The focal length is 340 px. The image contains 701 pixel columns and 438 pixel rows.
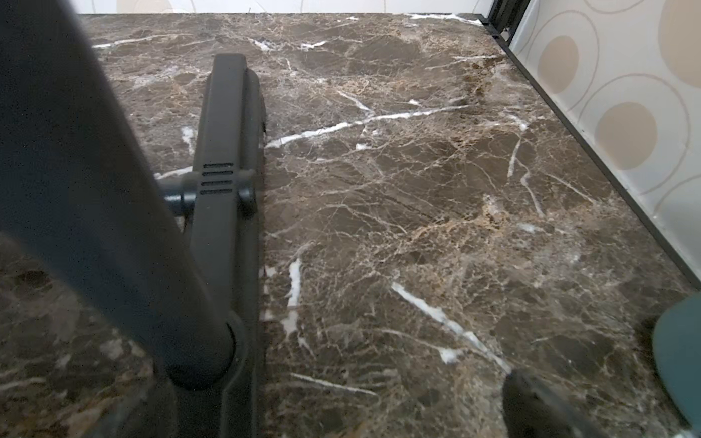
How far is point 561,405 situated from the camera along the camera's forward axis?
0.271 feet

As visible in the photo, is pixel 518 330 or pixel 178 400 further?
pixel 518 330

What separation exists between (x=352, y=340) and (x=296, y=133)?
14.5 cm

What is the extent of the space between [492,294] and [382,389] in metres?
0.08

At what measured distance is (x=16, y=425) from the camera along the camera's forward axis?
0.446 feet

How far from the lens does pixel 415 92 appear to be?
289mm

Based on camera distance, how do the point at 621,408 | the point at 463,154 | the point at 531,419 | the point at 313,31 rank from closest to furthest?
the point at 531,419, the point at 621,408, the point at 463,154, the point at 313,31

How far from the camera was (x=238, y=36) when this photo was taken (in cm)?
31.3

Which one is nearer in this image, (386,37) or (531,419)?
(531,419)

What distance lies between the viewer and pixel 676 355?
0.537 ft

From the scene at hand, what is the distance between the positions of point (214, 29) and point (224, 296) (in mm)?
286

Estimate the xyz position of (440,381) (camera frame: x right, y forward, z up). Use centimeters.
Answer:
(4.2, 16.4, -7.1)

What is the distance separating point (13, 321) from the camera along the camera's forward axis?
0.16 meters

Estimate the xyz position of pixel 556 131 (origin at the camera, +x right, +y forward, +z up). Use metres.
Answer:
(0.168, 0.277, 0.067)

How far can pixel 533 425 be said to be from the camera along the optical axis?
8.5 centimetres

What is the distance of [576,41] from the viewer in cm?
35.2

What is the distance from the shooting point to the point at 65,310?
0.16 metres

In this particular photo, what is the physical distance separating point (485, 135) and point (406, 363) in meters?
0.18

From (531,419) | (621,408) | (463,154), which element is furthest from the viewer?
(463,154)

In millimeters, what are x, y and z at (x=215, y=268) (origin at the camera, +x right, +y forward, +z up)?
(-57, 140, -19)

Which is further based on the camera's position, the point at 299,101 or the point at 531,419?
the point at 299,101

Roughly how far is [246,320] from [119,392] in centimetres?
6.6

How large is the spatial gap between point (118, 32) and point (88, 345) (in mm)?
277
